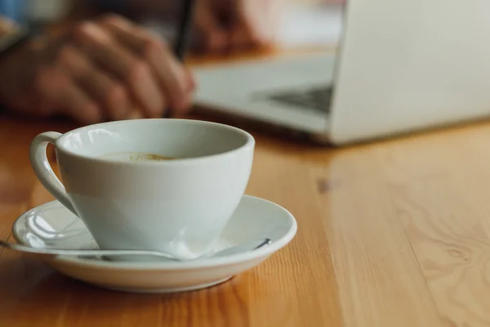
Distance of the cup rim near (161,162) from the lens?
Estimated at 56.5 centimetres.

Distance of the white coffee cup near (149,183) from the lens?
Estimated at 56.7 centimetres.

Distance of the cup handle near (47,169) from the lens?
Estimated at 63.7 centimetres.

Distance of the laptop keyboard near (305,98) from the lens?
Estimated at 109.5 centimetres.

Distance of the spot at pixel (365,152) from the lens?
Estimated at 94.5 centimetres.

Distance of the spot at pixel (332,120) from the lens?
Estimated at 91.3 centimetres.

